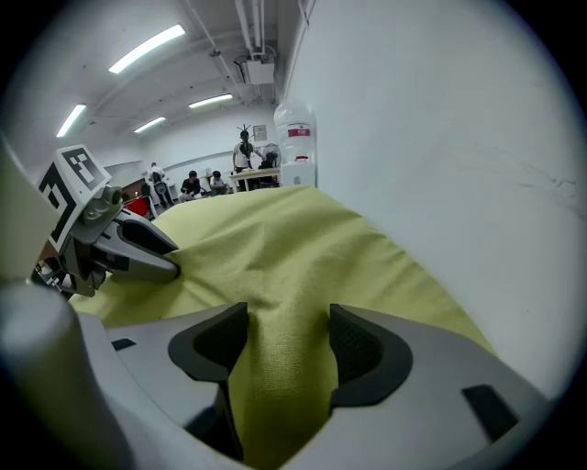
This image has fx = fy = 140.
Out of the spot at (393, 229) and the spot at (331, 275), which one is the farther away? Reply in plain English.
For the spot at (393, 229) versus the spot at (331, 275), the deeper object is the spot at (393, 229).
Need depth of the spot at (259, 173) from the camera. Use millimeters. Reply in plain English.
The range from the camera to the spot at (259, 173) is 1832 mm.
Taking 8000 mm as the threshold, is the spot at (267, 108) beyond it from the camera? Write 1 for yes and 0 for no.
0
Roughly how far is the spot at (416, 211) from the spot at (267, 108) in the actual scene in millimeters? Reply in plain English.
Measured in 3D, the distance from the spot at (416, 211) to the spot at (267, 108) is 5467 mm.
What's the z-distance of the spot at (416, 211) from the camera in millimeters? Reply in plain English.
The range from the camera to the spot at (416, 211) is 283 mm.
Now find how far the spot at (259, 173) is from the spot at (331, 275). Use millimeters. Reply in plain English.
Taking depth into account, the spot at (331, 275) and the spot at (259, 173) are 1996 mm apart.
